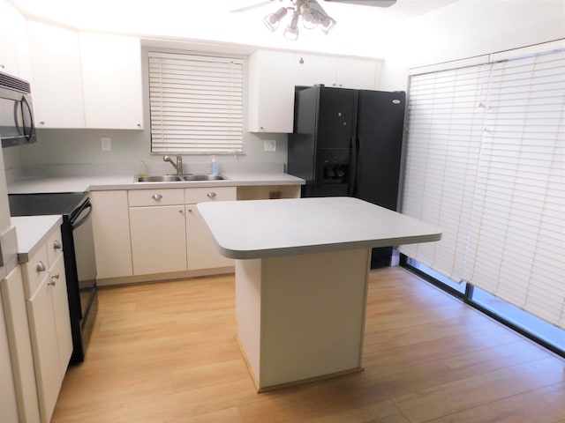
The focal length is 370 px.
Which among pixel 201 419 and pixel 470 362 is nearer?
pixel 201 419

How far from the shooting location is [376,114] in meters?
3.38

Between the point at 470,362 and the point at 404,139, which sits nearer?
the point at 470,362

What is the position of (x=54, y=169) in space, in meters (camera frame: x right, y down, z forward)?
(-1.98, -0.36, 3.23)

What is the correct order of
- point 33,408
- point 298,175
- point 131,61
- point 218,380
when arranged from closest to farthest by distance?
1. point 33,408
2. point 218,380
3. point 131,61
4. point 298,175

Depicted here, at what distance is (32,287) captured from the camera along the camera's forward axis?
148 centimetres

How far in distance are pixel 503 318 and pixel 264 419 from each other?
1968 millimetres

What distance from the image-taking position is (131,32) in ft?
9.96

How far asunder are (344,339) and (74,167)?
2733 millimetres

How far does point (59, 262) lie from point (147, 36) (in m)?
2.04

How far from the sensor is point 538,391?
79.3 inches

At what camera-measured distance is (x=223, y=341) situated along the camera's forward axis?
94.0 inches

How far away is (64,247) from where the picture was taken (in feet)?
6.42

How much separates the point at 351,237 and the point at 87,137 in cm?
276

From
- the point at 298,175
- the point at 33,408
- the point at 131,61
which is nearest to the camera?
the point at 33,408

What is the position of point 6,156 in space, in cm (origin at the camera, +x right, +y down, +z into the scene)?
(-211, -42, 284)

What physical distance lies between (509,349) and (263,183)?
220 cm

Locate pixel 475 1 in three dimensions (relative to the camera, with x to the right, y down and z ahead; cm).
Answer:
(143, -156, 276)

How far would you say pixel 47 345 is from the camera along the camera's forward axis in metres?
1.63

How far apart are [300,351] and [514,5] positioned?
2.60 meters

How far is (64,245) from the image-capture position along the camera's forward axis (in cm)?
196

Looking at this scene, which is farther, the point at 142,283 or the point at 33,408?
the point at 142,283

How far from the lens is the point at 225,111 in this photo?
12.1ft
